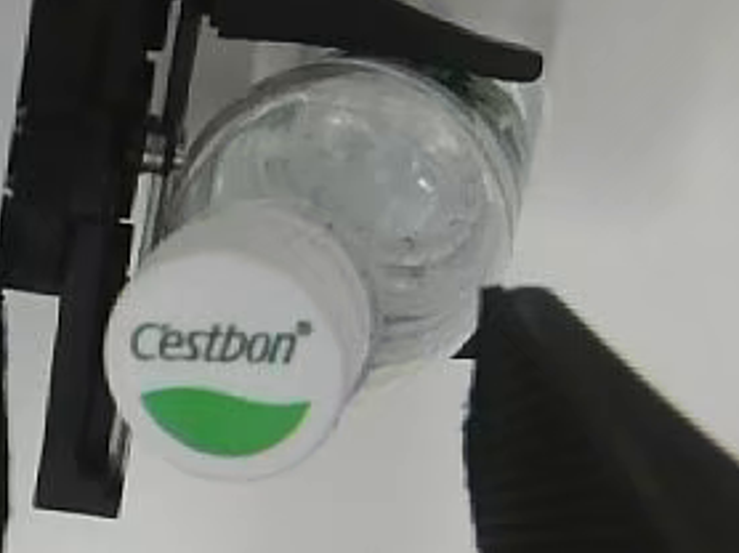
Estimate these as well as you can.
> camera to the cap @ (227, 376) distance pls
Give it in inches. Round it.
That's 7 inches.
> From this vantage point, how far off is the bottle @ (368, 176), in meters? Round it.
0.23 meters from the camera.
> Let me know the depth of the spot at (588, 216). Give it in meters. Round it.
The camera is 0.33 meters from the spot at (588, 216).
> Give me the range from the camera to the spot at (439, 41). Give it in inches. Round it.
It's 11 inches away.
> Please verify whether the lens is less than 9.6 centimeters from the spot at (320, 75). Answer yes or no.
no
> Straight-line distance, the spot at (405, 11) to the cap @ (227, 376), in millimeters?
Roughly 121 millimeters.
